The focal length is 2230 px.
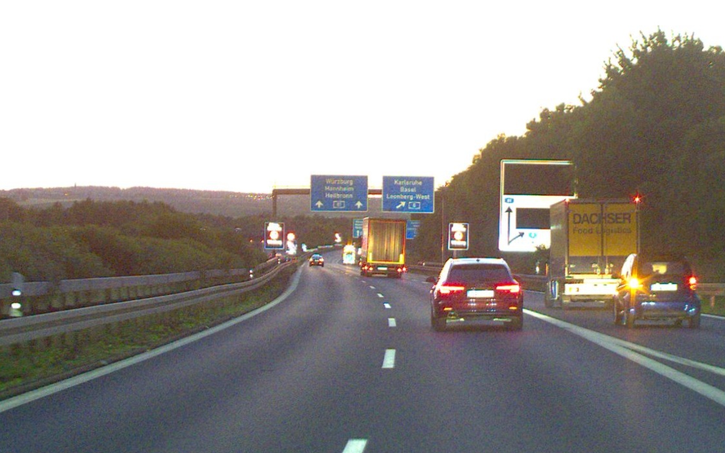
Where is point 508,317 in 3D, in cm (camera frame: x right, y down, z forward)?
(281, 175, 4287)

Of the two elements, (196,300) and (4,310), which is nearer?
(4,310)

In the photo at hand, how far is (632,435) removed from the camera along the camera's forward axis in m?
18.5

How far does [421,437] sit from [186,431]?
2124 mm

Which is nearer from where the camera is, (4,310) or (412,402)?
(412,402)

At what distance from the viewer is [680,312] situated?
44047mm

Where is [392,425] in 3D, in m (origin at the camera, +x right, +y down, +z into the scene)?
(0.27, 1.77, 19.97)

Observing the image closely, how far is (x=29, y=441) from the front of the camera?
18157 millimetres

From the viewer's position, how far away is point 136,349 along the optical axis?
34.1 m

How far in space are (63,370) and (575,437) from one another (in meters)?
11.2

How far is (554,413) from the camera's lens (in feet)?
69.4

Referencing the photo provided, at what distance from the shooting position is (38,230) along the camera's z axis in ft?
112

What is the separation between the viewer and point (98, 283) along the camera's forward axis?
34138 mm

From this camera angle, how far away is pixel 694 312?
44042 millimetres

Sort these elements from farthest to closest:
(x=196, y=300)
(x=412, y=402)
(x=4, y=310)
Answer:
(x=196, y=300) > (x=4, y=310) > (x=412, y=402)

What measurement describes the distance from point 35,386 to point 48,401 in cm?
221

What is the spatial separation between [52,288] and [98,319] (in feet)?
9.85

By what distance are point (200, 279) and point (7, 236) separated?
20177 mm

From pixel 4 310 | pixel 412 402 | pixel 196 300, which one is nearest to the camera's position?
pixel 412 402

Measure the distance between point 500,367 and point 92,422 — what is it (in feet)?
36.1

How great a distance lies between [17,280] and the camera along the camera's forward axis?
91.8ft

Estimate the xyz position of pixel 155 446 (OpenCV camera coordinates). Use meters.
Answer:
(-1.63, 1.72, 17.54)
